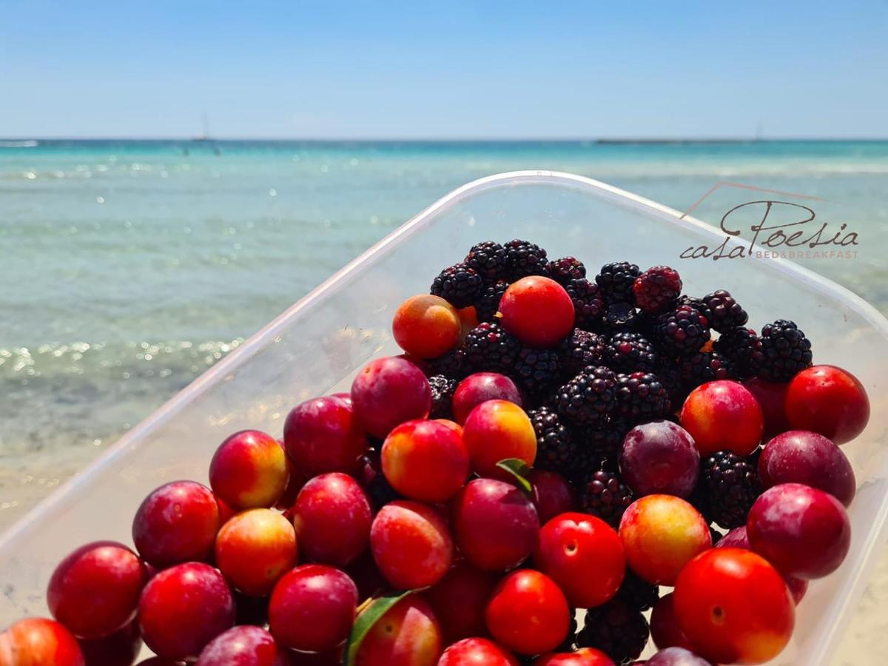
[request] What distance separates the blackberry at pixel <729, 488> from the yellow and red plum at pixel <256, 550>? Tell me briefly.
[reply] Roughly 14.2 cm.
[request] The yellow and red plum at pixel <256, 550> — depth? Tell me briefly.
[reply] 29.7 cm from the camera.
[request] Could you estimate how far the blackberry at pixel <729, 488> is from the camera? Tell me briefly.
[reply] Estimated at 33.1 cm.
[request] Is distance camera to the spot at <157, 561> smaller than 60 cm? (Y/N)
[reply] Y
